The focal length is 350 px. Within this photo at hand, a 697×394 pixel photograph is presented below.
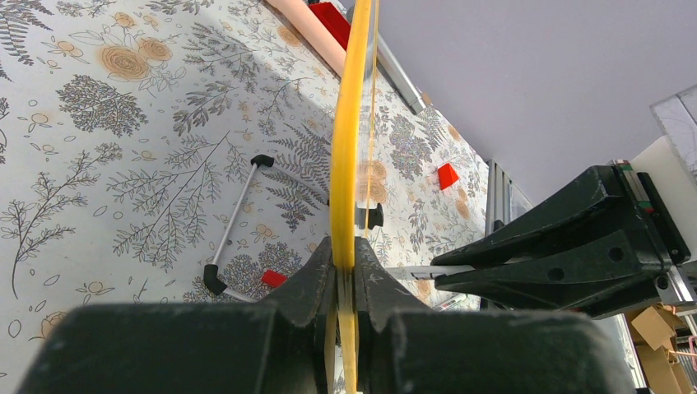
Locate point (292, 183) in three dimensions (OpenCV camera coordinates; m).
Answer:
(-0.062, -0.014, 0.392)

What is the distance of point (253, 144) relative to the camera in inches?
15.12

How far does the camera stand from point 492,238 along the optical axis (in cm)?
22.8

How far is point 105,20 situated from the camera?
13.25 inches

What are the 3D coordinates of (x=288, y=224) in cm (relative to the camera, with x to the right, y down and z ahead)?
(-6.1, 2.9, 36.2)

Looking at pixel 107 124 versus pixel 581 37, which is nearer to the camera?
pixel 107 124

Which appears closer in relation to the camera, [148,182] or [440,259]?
[440,259]

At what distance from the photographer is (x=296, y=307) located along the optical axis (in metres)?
0.076

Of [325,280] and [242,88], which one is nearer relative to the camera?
[325,280]

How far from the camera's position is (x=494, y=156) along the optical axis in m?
0.845

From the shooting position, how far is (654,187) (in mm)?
180

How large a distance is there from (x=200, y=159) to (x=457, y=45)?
597mm

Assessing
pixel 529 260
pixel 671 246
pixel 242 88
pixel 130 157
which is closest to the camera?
pixel 671 246

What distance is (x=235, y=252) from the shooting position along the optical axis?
0.310m

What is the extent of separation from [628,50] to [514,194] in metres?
0.345

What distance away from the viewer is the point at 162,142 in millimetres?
314

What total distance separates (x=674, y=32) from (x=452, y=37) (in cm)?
37.0

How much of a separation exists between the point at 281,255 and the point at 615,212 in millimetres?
262

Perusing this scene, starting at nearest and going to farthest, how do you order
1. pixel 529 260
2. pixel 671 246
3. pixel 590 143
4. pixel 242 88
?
pixel 671 246, pixel 529 260, pixel 242 88, pixel 590 143

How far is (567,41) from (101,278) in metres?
0.797

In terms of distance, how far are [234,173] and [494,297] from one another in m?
0.255

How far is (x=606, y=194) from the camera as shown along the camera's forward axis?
0.592 feet

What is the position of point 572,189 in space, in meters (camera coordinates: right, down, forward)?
(0.126, -0.004, 0.198)
